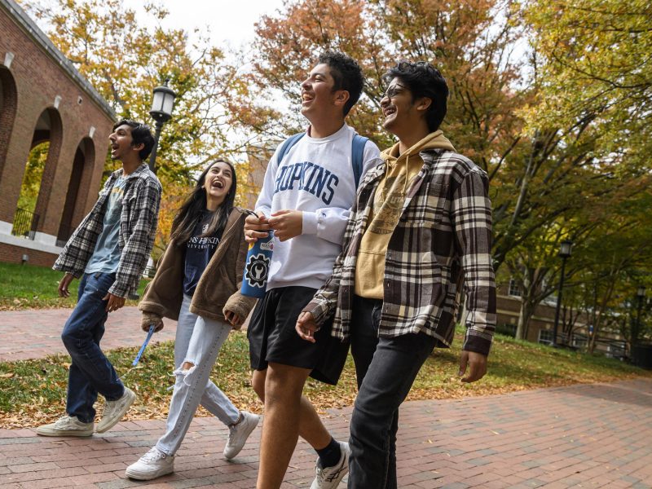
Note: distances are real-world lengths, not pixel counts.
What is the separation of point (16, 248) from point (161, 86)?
9.90 m

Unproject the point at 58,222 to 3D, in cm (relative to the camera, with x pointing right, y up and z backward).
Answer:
(-1062, 89, -2242)

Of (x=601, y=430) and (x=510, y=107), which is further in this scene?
(x=510, y=107)

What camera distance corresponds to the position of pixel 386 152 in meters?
2.78

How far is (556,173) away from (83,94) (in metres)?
17.7

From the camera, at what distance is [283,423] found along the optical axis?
2.66m

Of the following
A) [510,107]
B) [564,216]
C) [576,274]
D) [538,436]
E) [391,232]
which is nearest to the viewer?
[391,232]

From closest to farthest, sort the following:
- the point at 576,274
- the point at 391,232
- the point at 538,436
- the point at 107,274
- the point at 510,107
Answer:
the point at 391,232 → the point at 107,274 → the point at 538,436 → the point at 510,107 → the point at 576,274

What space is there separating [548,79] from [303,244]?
9.07m

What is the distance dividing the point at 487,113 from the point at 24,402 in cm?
1035

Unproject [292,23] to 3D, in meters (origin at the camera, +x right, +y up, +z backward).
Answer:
(-0.72, 4.83, -12.26)

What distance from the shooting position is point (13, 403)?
170 inches

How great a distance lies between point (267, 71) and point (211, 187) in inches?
390

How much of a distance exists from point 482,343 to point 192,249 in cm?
225

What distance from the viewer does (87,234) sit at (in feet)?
13.4

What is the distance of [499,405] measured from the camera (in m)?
8.45

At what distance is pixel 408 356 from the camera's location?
2.29 metres

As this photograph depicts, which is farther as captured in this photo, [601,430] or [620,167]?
[620,167]

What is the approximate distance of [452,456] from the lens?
196 inches

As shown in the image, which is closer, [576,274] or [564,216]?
[564,216]

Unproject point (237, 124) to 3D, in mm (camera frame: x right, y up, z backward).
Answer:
(-2584, 3514, -16446)

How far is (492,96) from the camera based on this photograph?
38.6ft

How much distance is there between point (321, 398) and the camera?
21.9 ft
